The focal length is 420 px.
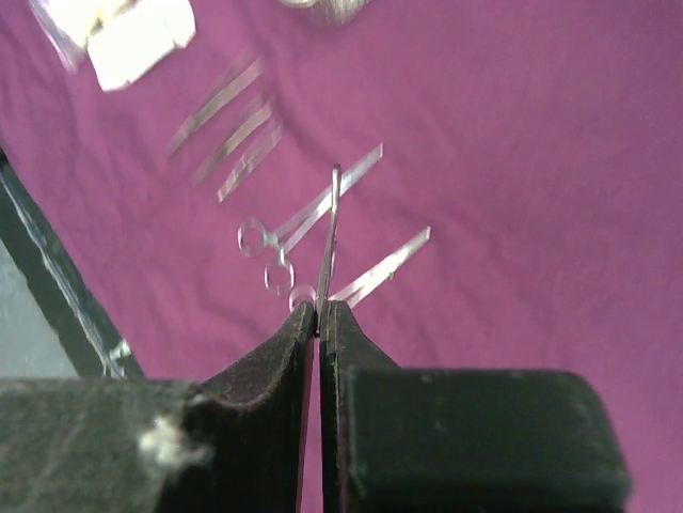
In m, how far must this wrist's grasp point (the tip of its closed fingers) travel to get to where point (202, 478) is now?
0.11

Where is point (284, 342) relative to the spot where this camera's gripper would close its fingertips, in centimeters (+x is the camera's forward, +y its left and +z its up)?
(-5.0, 0.6, -0.3)

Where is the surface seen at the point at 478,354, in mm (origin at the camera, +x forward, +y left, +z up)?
(328, -107, -73)

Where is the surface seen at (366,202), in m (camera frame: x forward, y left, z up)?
(0.350, -0.020, 0.048)

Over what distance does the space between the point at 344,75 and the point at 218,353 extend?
282 mm

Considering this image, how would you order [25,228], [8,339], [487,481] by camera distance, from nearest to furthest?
[487,481]
[25,228]
[8,339]

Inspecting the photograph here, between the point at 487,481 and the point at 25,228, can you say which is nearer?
the point at 487,481

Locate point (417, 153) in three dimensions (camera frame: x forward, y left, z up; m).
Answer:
(0.332, -0.060, 0.085)

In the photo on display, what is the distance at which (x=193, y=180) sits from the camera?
406mm

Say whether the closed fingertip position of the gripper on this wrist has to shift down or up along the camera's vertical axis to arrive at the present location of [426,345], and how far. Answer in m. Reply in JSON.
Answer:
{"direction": "down", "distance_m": 0.052}

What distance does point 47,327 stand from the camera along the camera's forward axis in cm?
50.1

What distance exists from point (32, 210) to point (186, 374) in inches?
10.92

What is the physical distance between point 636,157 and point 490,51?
4.99 inches

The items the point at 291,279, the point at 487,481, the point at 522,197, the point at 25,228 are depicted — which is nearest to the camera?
the point at 487,481

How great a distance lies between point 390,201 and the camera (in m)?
0.34

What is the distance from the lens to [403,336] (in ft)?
1.14

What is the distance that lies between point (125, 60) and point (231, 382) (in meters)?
0.45

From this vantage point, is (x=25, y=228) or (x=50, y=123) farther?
(x=25, y=228)

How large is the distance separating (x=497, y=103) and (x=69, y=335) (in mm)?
511

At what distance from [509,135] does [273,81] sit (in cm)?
20.4

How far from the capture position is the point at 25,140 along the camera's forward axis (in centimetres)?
48.3

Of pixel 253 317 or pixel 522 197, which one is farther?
pixel 253 317

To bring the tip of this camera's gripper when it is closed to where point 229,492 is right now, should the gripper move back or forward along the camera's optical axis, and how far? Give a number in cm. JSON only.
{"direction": "back", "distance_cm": 10.1}

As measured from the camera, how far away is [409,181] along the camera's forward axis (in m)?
0.34

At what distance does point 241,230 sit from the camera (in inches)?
15.48

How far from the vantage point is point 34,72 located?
46.8 centimetres

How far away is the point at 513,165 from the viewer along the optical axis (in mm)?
309
